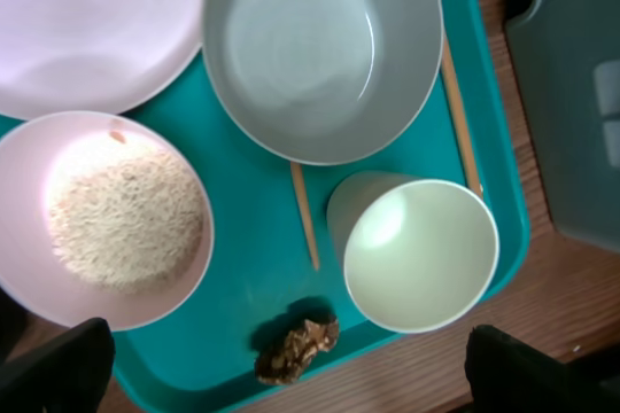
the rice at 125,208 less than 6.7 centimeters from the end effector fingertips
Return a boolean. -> False
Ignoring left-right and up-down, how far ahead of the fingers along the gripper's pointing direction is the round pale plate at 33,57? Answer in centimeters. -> Roughly 14.9 centimeters.
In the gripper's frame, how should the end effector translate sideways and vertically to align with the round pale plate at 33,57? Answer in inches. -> 5.6 inches to the left and 2.2 inches up.
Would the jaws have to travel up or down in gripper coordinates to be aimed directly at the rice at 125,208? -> Down.
